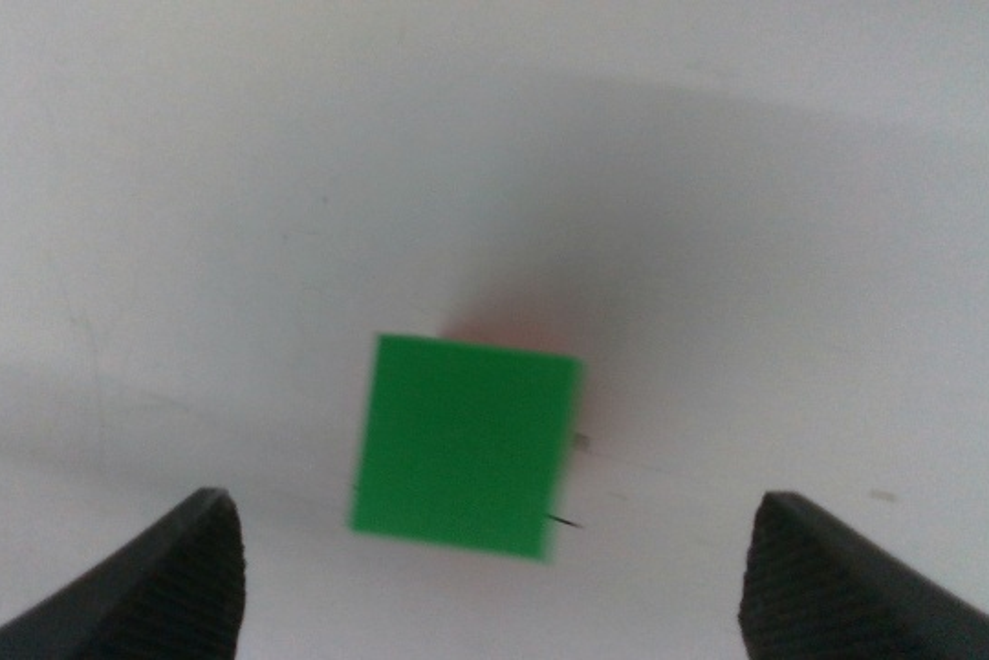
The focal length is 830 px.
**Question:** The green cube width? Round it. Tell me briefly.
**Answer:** Best guess: 5cm.

